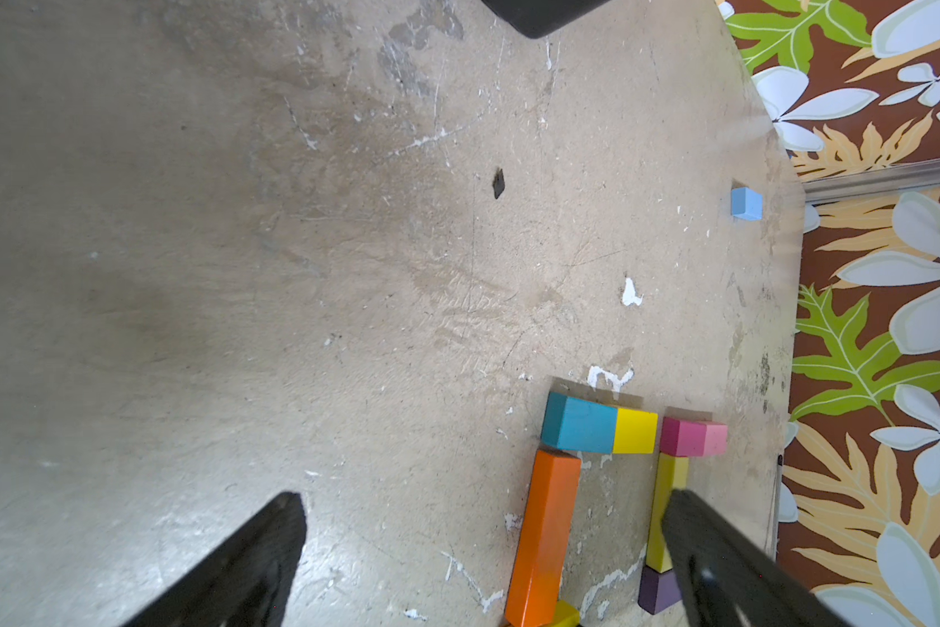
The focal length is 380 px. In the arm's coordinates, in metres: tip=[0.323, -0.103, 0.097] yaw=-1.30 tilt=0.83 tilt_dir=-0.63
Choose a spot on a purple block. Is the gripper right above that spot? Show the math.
Purple block: pixel (657, 591)
Where the gripper would land: (360, 429)
Gap right in the picture ≈ 0.245 m
Gap up in the picture ≈ -0.172 m
Picture right, in the arm's axes = (cos(yaw), sin(yaw)) = (cos(-1.30), sin(-1.30)) = (0.267, -0.964)
Picture up, in the arm's axes = (-sin(yaw), cos(yaw)) = (0.964, 0.267)
Move = gap right × picture right + gap up × picture up = 0.245 × (0.267, -0.964) + (-0.172) × (0.964, 0.267) = (-0.100, -0.282) m
New position = tip + move = (0.323, -0.103) + (-0.100, -0.282) = (0.223, -0.385) m
Length of the move = √((-0.100)² + (-0.282)²) = 0.299 m
Lined up (within 0.02 m)? 0.299 ≥ 0.02, so no
